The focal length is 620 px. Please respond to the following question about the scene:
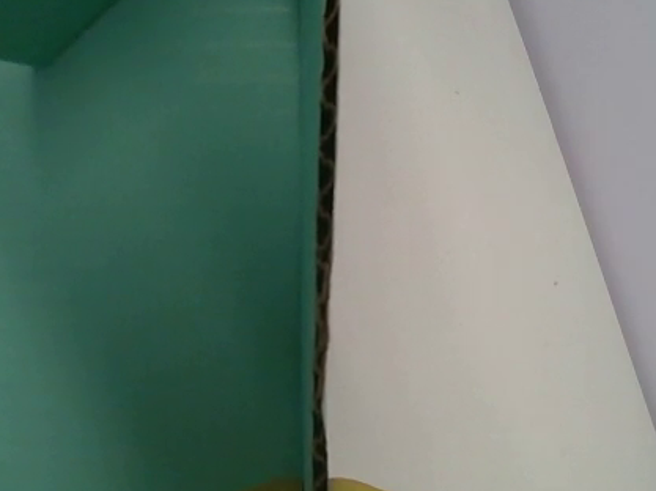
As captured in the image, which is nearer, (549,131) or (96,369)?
(96,369)

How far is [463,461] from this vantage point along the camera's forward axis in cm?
28.6

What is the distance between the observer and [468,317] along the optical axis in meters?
0.311

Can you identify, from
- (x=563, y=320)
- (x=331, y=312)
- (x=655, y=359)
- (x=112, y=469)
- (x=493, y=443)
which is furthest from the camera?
(x=655, y=359)

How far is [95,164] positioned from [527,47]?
1.123 ft

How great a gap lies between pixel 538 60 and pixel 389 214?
21.8 cm

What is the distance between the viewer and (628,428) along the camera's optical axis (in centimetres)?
43.3

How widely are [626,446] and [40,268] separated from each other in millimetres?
411

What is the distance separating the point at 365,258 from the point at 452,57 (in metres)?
0.148

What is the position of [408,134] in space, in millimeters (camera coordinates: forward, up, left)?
(302, 53, -39)

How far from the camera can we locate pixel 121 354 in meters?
0.173

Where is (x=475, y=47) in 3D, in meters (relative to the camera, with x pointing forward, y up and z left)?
(0.368, 0.115, -0.086)

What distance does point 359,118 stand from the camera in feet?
0.907

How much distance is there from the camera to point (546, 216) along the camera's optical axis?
396 mm

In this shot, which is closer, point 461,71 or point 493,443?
point 493,443

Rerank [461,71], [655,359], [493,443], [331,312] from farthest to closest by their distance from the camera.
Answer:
[655,359] → [461,71] → [493,443] → [331,312]

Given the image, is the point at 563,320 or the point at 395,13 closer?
the point at 395,13

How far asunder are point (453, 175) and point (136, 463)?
21.9 centimetres

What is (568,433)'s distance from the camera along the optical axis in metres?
0.367

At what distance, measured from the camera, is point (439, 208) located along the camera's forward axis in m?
0.309

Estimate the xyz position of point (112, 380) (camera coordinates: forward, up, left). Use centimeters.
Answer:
(17.0, -3.8, 6.1)

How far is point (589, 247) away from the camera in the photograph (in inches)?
17.23

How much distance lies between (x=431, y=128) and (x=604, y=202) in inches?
7.36
